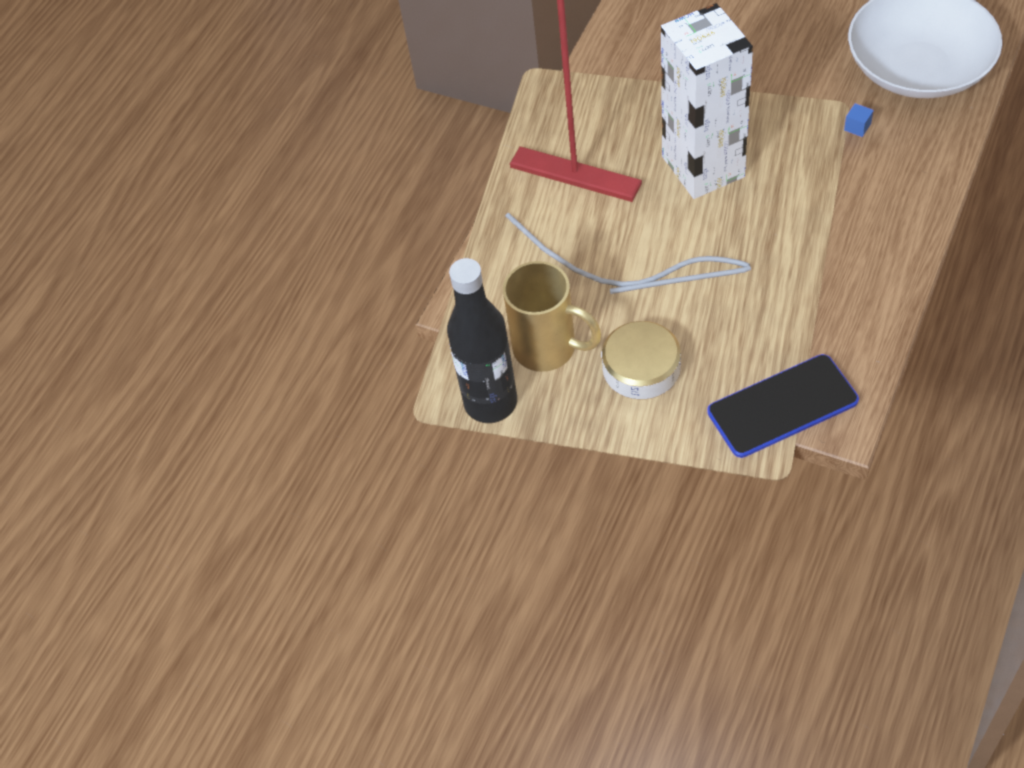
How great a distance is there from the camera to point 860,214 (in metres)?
1.678

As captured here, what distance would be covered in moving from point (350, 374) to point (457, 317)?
1.039 m

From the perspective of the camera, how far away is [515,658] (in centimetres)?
214.1

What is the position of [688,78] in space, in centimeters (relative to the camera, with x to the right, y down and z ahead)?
(19.1, -33.0, 156.5)

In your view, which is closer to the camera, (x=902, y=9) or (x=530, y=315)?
(x=530, y=315)

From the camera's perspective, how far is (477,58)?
2653 millimetres

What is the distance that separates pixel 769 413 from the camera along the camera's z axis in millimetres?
1531

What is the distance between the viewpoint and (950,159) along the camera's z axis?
1.710 metres

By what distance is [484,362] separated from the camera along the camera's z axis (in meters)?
1.469

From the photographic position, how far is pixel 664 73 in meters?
1.626

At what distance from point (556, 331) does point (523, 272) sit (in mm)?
73

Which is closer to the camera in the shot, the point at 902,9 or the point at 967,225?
the point at 902,9

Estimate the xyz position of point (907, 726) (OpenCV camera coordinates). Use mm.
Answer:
(555, 480, 2031)

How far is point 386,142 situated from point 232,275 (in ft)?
1.305

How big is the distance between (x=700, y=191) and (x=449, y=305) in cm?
32.7

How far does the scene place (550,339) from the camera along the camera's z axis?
1.548 metres

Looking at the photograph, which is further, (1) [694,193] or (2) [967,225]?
(2) [967,225]
